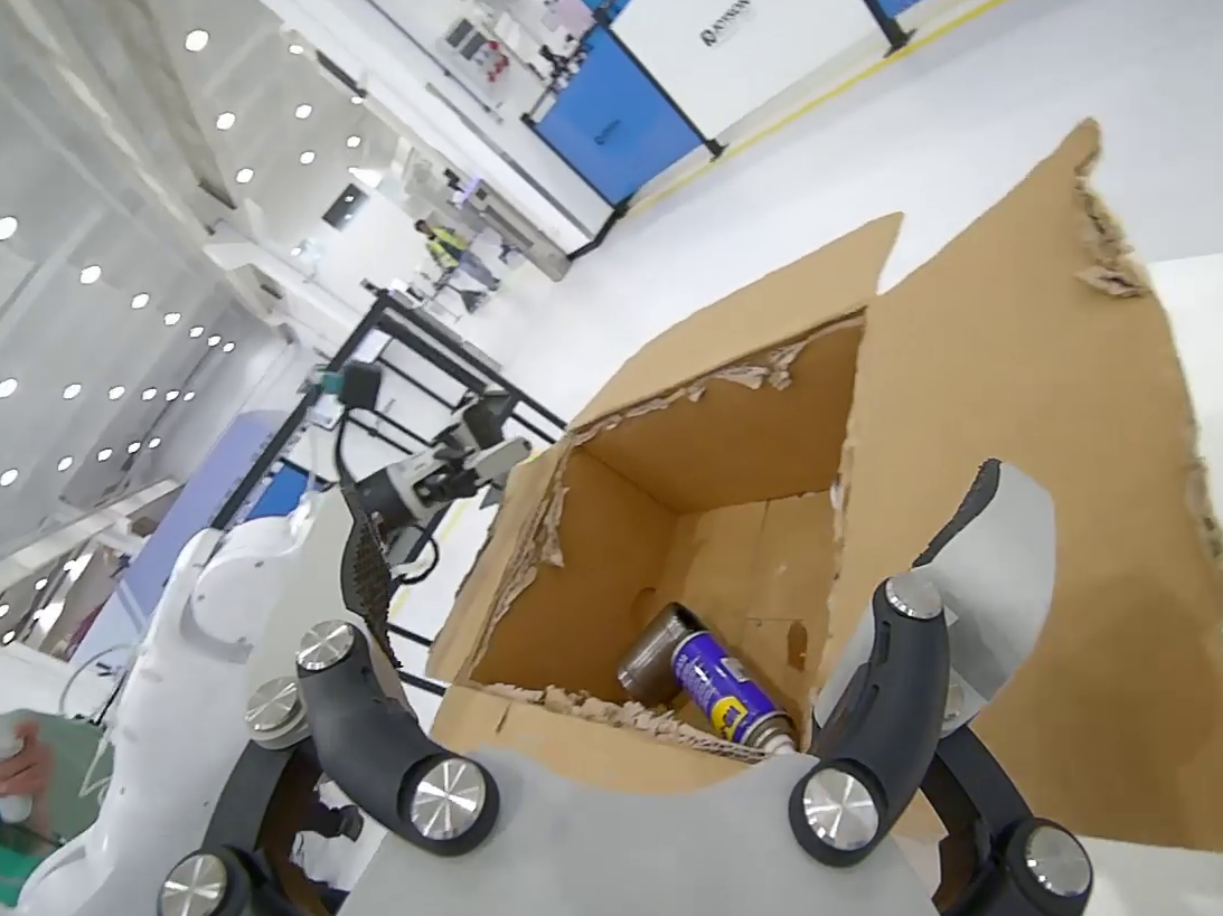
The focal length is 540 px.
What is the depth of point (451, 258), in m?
4.94
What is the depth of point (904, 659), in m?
0.07
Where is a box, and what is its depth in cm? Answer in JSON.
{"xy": [780, 449], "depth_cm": 42.0}
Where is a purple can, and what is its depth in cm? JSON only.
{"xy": [716, 678], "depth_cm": 36.8}
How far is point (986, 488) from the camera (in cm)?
9.1
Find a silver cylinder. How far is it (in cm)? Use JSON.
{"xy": [646, 670], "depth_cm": 42.1}
